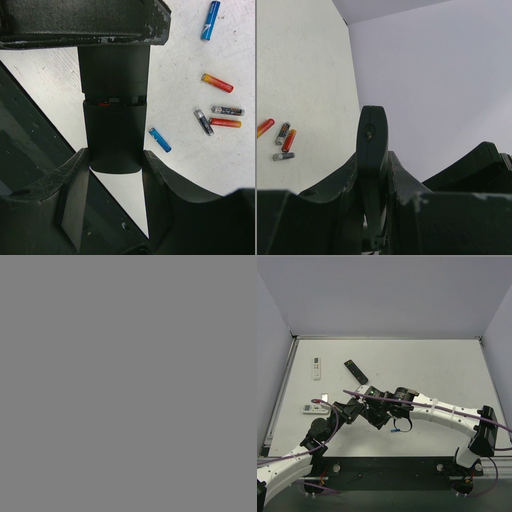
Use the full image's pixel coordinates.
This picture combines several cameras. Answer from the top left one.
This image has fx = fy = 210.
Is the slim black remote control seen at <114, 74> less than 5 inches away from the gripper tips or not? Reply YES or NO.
YES
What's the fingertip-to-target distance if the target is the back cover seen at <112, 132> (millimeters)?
About 25 millimeters straight-line.
